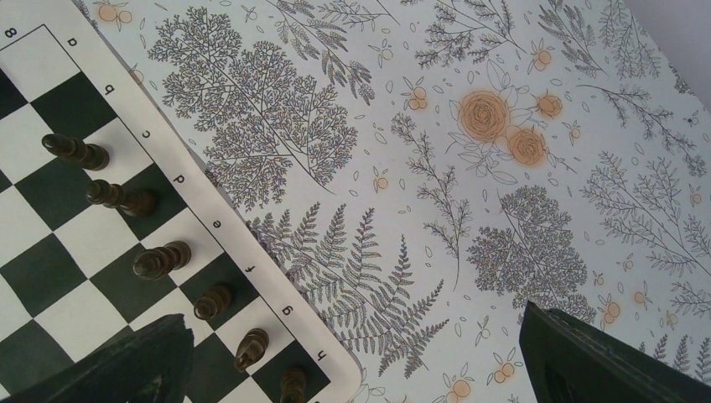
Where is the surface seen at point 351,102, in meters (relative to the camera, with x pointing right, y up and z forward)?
(-0.004, 0.072, 0.255)

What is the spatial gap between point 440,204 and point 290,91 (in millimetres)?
132

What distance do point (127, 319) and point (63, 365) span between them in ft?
0.145

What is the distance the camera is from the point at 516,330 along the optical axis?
0.260 metres

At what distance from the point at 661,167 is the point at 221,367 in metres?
0.363

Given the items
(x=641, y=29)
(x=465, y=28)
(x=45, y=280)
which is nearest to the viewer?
(x=45, y=280)

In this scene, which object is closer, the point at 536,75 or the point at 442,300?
the point at 442,300

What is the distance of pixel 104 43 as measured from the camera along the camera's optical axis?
0.766 ft

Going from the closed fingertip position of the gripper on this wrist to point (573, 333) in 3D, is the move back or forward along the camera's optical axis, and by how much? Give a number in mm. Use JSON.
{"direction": "back", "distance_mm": 17}

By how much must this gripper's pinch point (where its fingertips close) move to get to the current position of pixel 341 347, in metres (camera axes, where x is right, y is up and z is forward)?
(-0.012, -0.062, 0.147)

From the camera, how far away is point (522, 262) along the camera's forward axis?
26.5 cm

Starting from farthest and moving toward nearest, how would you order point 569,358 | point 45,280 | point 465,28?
point 465,28 → point 45,280 → point 569,358

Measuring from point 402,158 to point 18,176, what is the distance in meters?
0.246

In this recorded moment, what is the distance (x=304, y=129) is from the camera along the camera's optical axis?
24.9 centimetres

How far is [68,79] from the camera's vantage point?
9.01 inches

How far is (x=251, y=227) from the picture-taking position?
0.240 metres

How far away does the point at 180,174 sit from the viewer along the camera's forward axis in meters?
0.234

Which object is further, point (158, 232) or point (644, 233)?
point (644, 233)

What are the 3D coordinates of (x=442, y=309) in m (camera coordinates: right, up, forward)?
(0.060, -0.074, 0.254)

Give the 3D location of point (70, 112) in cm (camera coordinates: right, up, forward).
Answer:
(-18.3, 5.9, 22.8)

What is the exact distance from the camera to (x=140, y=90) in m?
0.234

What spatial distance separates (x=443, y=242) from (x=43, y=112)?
0.906 feet

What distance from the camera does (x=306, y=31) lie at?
0.254 metres

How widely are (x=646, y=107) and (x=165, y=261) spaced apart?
36.6cm

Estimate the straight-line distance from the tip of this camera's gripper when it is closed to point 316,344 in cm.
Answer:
15.9

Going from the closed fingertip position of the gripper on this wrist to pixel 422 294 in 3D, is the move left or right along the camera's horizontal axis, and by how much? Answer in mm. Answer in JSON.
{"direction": "right", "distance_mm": 44}
